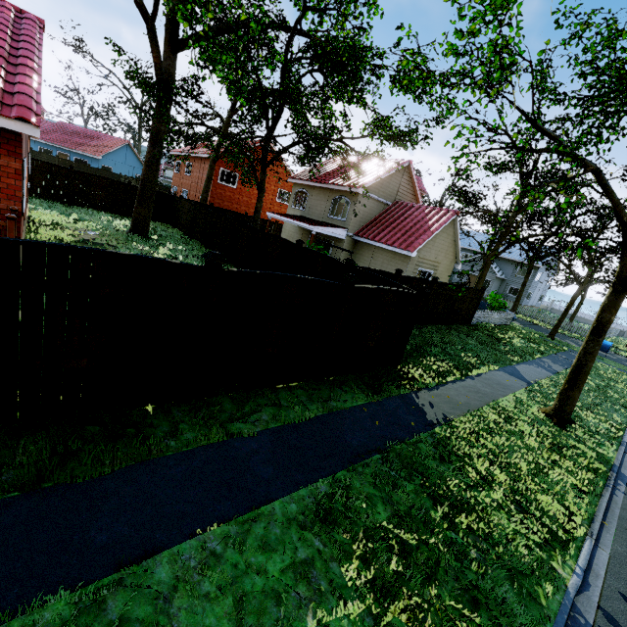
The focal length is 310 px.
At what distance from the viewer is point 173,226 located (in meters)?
24.8

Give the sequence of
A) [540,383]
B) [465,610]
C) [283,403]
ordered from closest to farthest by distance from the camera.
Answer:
1. [465,610]
2. [283,403]
3. [540,383]

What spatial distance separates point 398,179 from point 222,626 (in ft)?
84.1

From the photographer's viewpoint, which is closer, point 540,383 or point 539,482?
point 539,482

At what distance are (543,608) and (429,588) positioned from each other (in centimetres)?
164

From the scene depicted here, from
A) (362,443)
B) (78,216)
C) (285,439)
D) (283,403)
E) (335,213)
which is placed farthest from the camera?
(335,213)

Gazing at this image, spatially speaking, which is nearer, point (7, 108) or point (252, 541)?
point (252, 541)

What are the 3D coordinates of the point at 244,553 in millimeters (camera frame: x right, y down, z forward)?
(-750, 2601, 3404)

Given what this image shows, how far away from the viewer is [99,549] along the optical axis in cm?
305

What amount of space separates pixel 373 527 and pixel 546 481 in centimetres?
449

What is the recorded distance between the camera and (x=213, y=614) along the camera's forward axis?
2.84 metres

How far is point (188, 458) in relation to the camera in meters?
4.36

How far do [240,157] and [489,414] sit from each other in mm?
13266

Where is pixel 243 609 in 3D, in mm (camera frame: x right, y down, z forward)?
(-657, 2781, 2941)

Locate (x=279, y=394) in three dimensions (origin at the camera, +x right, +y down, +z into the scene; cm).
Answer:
(-70, 167, 646)

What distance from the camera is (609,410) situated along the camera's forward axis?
11.6 m

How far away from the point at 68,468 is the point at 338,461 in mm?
3610

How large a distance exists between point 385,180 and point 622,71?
16435 mm

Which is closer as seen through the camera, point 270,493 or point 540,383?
point 270,493

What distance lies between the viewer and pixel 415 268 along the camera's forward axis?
20.8 metres

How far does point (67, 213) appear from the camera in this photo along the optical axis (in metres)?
18.4

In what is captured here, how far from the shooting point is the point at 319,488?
4430mm

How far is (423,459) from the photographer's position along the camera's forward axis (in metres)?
5.81
